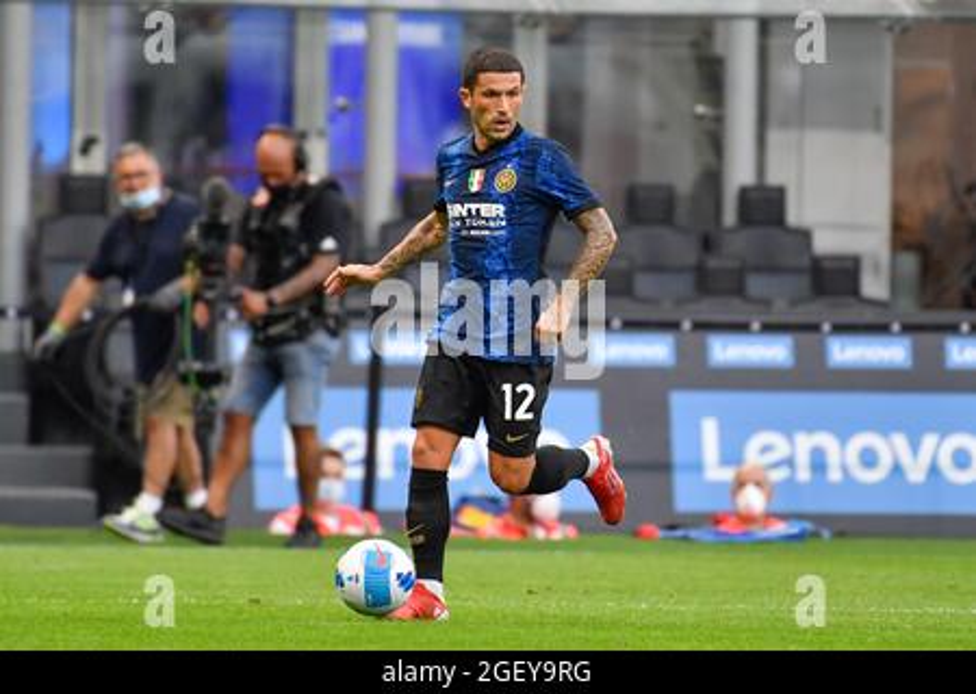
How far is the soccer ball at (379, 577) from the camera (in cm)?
1168.8
